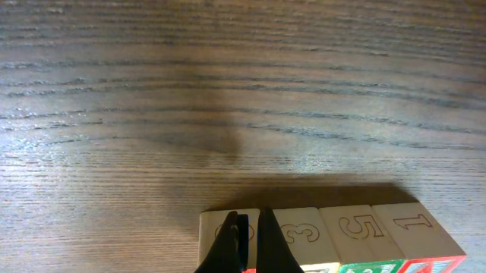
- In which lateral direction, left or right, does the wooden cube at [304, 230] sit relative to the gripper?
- right
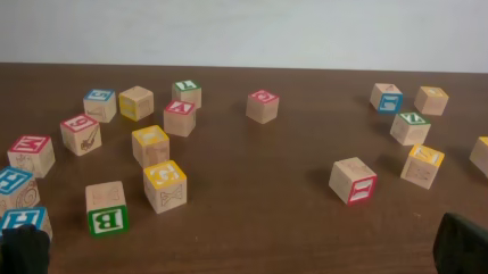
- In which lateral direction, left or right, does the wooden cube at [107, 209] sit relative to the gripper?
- left
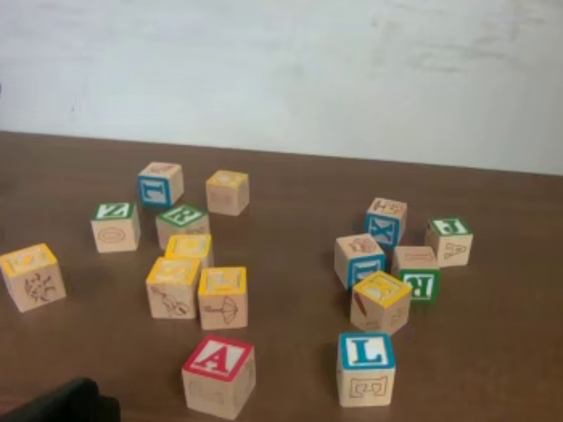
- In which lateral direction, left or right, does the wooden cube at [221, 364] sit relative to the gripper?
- left
